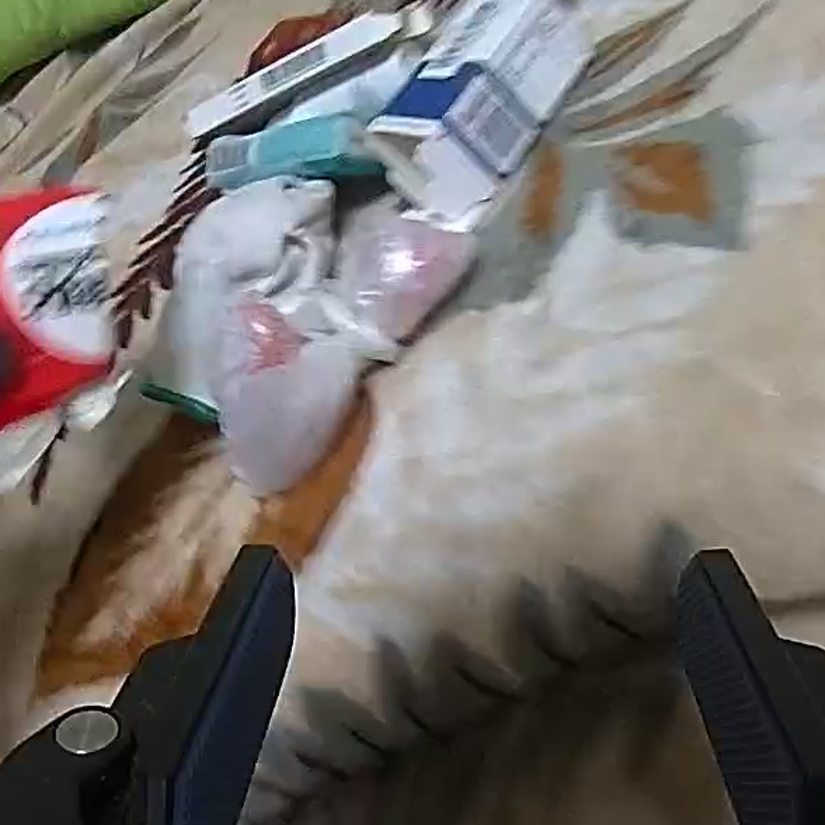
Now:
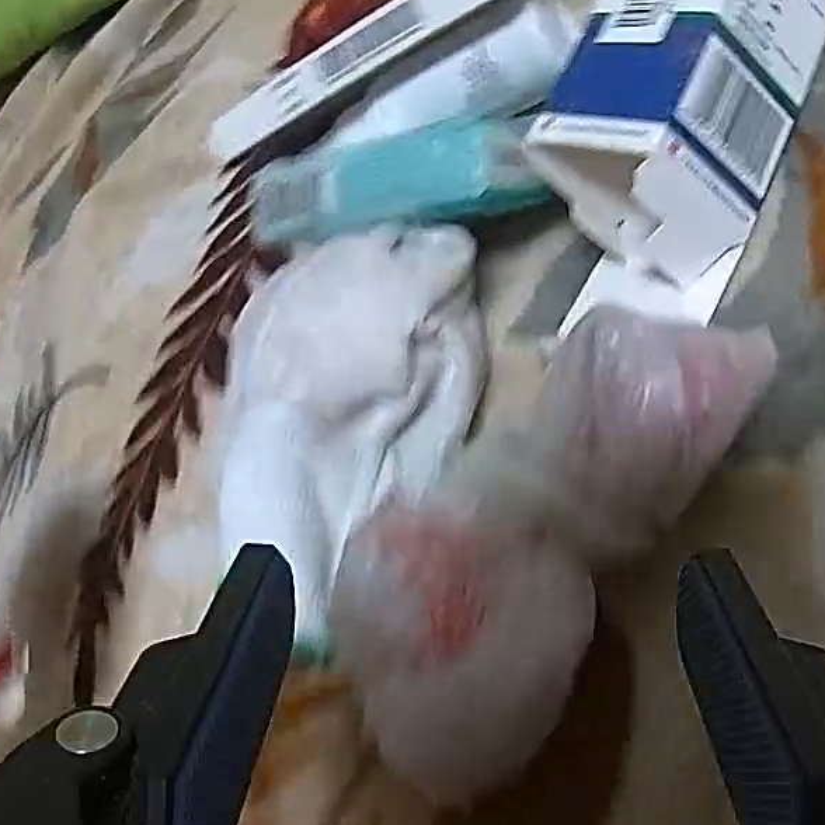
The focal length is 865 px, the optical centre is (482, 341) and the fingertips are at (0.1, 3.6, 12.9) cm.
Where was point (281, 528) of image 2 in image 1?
[193, 339]
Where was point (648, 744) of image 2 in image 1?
[377, 453]
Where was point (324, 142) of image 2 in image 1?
[259, 131]
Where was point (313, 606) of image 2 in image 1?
[207, 392]
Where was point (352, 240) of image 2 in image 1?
[260, 182]
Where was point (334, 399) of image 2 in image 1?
[236, 268]
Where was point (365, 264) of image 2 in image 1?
[265, 195]
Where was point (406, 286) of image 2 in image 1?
[287, 209]
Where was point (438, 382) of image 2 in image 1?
[300, 268]
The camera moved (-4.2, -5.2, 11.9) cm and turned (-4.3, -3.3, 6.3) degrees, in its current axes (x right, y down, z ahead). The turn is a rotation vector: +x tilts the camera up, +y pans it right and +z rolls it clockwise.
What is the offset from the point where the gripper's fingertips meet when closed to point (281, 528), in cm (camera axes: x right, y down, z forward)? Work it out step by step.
Match in image 1: (193, 339)
Lens distortion: small
With the camera's turn undone = (193, 339) rotated by (4.3, 3.3, -6.3) degrees = (245, 303)
Disparity in y = 303 - 528 = -225 px
Pixels from centre = 303 - 341 = -38 px
Depth = (focal length · move down - pixels from centre · move ahead) / disparity = (865 · (-5.2) - (-38) · 11.9) / (-225) = (-4498 - (-452.2)) / (-225) = -4045.8 / (-225) = 18.0 cm
Right of the camera ≈ -4.4 cm
Down from the camera ≈ 4.0 cm
Offset = (right, down, depth) - fingertips = (-4.4, 4.0, 18.0) - (0.1, 3.6, 12.9) = (-4.5, 0.4, 5.1) cm
Is that point where the fingertips would close? no
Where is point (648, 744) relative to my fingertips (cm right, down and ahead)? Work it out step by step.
Match in image 1: (377, 453)
Lens distortion: too large to triangulate
Depth ≈ 13.9 cm
Right of the camera ≈ 2.9 cm
Down from the camera ≈ 7.1 cm
Offset = (right, down, depth) - fingertips = (2.9, 7.1, 13.9) - (0.1, 3.6, 12.9) = (2.8, 3.5, 1.0) cm
Is that point where the fingertips would close? no
